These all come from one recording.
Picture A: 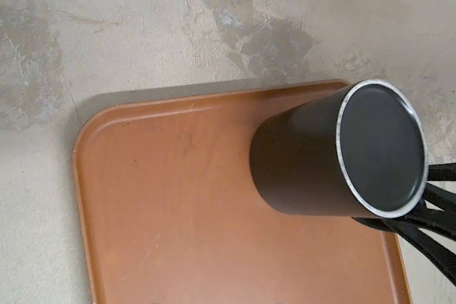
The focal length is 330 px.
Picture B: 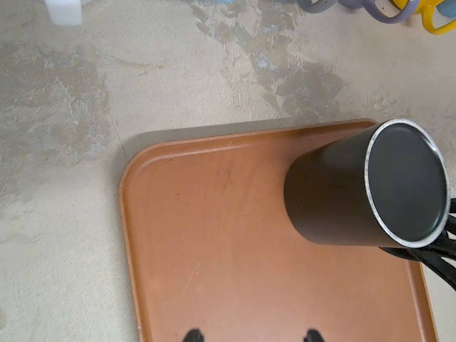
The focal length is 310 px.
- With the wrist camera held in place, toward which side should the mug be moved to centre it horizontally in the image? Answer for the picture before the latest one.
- left
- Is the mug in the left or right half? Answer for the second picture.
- right
